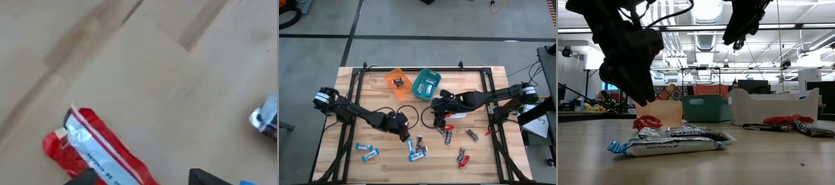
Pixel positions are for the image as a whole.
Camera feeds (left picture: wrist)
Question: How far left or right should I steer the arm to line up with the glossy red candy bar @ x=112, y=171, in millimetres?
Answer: 13 mm left.

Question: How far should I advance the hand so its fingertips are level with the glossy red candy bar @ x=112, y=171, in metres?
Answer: 0.023 m.

